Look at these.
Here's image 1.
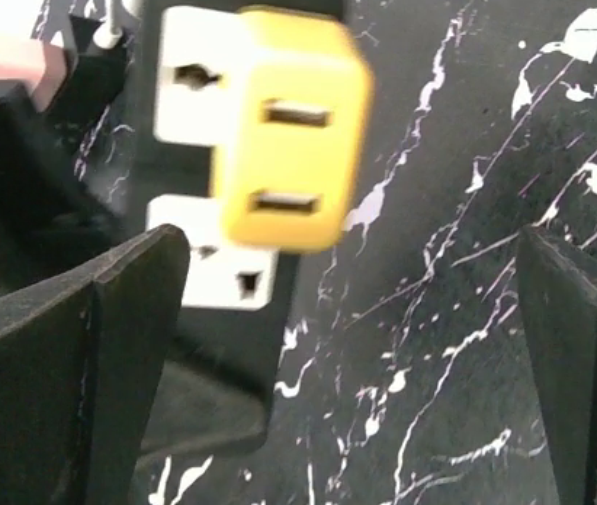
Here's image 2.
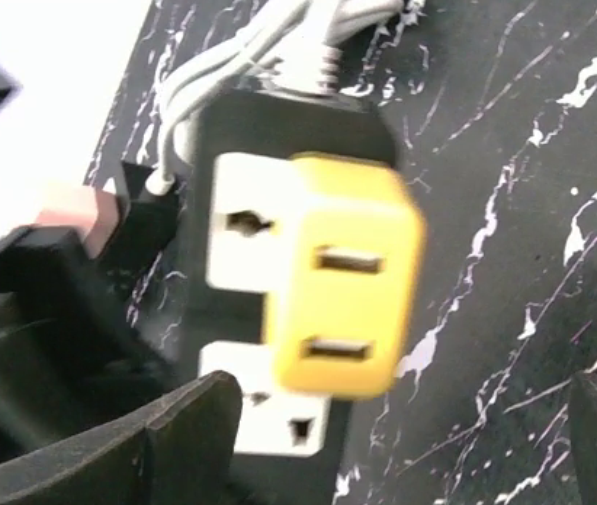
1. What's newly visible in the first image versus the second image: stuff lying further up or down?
down
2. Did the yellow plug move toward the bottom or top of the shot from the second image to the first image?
top
